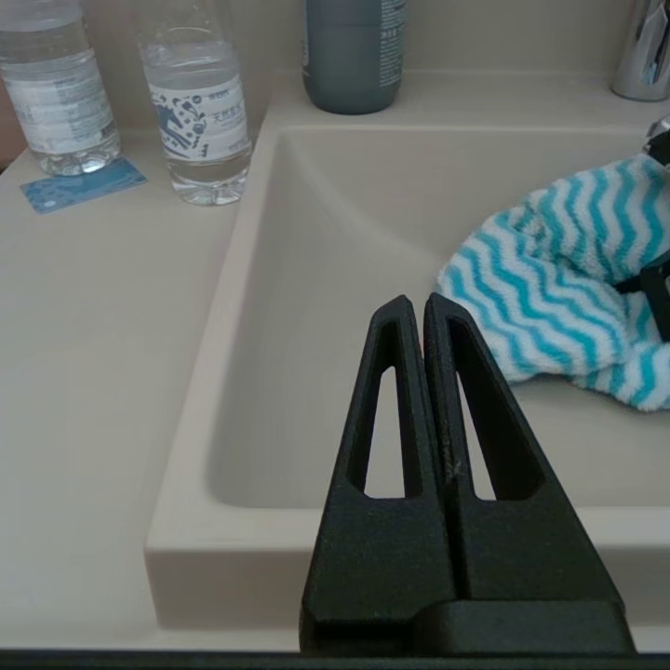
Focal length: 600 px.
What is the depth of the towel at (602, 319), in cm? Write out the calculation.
True size ~ 14.2 cm
Opposite edges: (573, 174), (620, 402)
Apparent size = sqrt((620 - 573)**2 + (402 - 174)**2) = 233 px
Distance from the camera = focal length * true size / apparent size = 600 * 14.2 / 233 = 36.6 cm
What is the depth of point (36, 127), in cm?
45.2
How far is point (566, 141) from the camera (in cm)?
44.3
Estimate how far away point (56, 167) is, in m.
0.475
